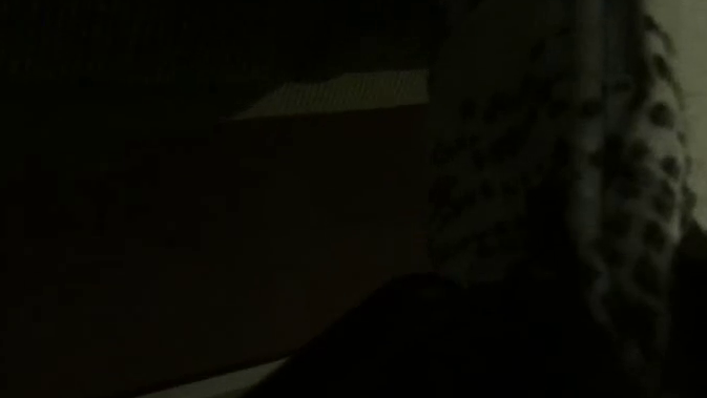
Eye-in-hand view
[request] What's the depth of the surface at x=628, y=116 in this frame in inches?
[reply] 5.3
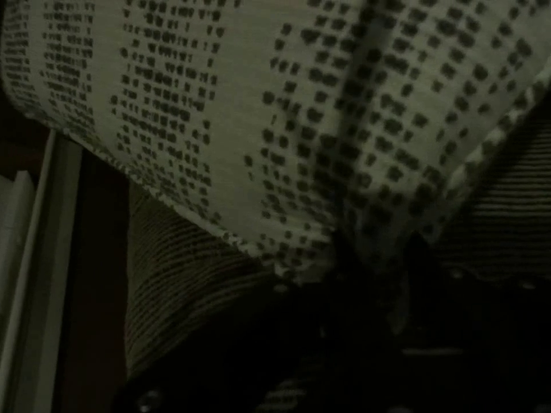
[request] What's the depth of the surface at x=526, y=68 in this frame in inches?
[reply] 5.4
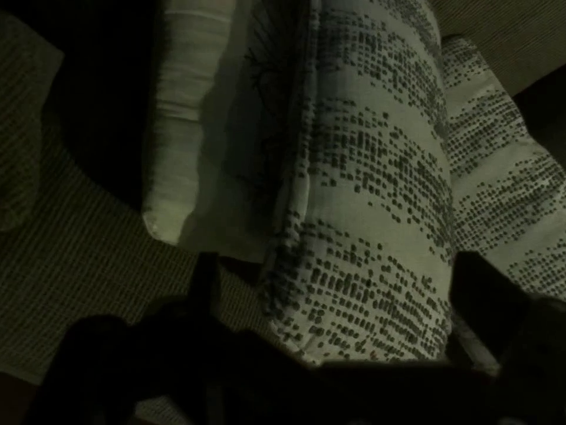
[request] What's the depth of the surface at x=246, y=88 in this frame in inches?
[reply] 16.9
